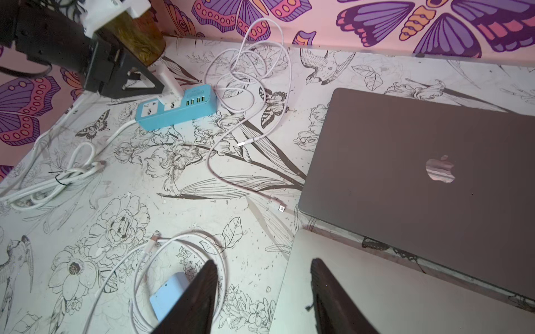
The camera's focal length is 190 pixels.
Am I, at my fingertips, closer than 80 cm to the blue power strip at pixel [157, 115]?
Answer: yes
